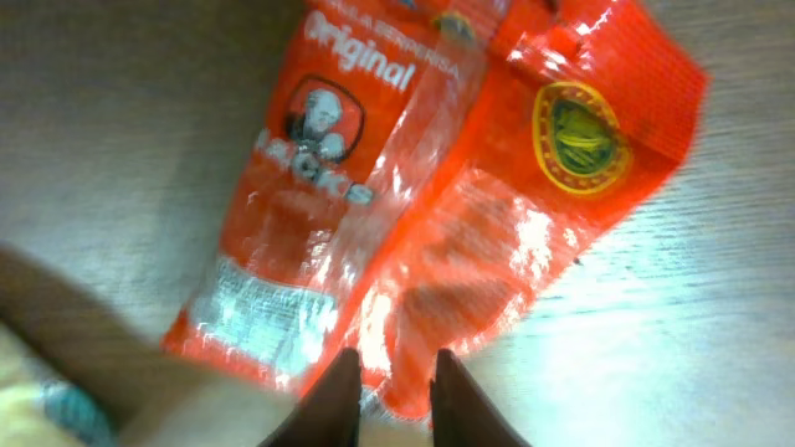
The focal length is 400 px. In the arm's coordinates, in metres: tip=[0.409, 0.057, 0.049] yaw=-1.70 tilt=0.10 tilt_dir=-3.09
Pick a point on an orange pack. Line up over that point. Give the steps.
Orange pack: pixel (345, 275)
Going straight down, the gripper lands at: (392, 299)
Gap right in the image ≈ -0.012 m
Gap up in the image ≈ 0.010 m
Image right, in the arm's axes = (cos(yaw), sin(yaw)) = (cos(-1.70), sin(-1.70)) = (-0.129, -0.992)
Image up, in the arm's axes = (-sin(yaw), cos(yaw)) = (0.992, -0.129)
Move = gap right × image right + gap up × image up = -0.012 × (-0.129, -0.992) + 0.010 × (0.992, -0.129) = (0.011, 0.011) m
Goal = tip + move = (0.409, 0.057) + (0.011, 0.011) = (0.420, 0.068) m
Distance to move = √(0.011² + 0.011²) = 0.016 m
Lined up to begin with (within 0.02 m)? 0.016 < 0.02, so yes
